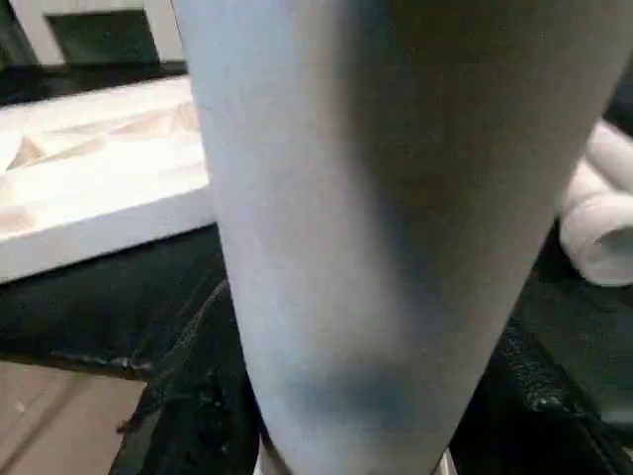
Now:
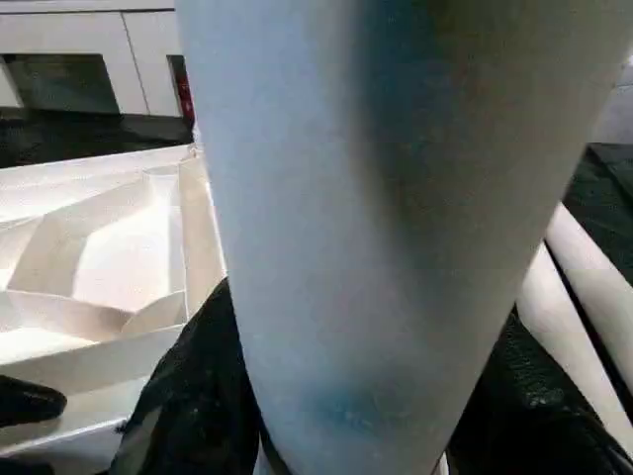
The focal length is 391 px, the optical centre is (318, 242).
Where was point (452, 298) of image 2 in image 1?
on the gripper
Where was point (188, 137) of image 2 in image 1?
hidden
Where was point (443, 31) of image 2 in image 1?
on the gripper
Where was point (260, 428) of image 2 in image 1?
on the gripper
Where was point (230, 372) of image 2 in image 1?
on the gripper
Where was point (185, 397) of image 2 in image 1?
on the gripper
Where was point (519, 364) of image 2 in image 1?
on the gripper
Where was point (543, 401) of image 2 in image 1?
on the gripper
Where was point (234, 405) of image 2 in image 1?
on the gripper
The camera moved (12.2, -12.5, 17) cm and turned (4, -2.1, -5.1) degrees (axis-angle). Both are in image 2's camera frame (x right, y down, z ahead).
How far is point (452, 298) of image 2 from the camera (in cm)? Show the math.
Same point in image 1: it moves with the camera, so can't triangulate
Depth by eye ≈ 5.1 cm
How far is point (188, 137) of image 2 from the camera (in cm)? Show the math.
Same point in image 1: hidden, so can't triangulate
Depth by eye ≈ 64.3 cm
